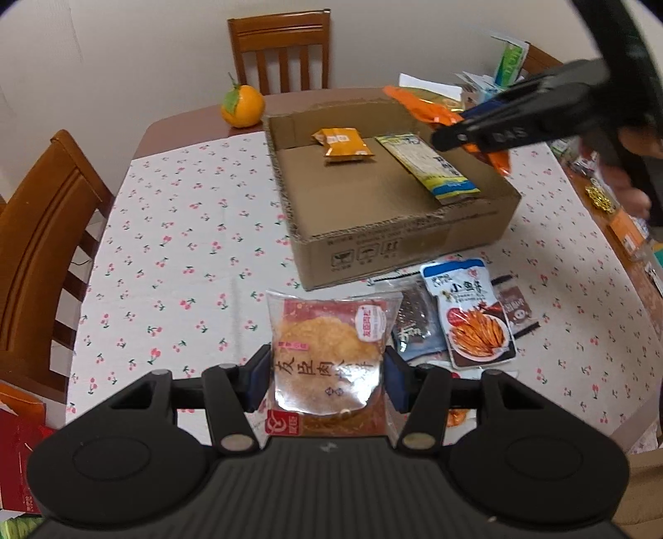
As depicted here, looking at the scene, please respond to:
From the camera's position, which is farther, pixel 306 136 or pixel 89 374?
pixel 306 136

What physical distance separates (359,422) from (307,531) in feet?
0.303

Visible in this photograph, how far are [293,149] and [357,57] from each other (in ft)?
3.214

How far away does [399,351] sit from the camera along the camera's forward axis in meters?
0.258

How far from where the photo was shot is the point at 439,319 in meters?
0.258

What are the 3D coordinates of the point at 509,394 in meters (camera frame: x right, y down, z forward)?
(0.057, 0.037, 0.081)

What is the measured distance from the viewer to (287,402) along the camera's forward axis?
4.99 inches

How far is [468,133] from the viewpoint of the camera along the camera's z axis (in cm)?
16.2

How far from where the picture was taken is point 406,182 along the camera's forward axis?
14.90 inches

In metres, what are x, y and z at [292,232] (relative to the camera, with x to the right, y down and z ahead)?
(-0.029, -0.037, 0.245)

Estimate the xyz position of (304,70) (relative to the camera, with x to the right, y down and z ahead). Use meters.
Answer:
(-0.093, -0.813, 1.002)

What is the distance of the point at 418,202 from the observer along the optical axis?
35.6 centimetres

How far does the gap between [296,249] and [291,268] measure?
0.231 feet

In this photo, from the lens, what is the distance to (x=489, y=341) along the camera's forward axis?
25.0 centimetres

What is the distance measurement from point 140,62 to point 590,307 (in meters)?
1.493

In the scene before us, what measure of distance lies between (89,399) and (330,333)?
27.8 cm

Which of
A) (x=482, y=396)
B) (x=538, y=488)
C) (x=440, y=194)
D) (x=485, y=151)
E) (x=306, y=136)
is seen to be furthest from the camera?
(x=306, y=136)

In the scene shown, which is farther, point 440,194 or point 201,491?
point 440,194

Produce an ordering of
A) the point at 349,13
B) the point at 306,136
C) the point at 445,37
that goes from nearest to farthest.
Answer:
the point at 306,136
the point at 349,13
the point at 445,37

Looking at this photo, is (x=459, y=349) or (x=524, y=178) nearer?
(x=459, y=349)

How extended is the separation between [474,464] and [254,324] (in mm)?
254

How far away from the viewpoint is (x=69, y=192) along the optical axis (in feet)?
1.140

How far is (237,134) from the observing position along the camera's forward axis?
476mm
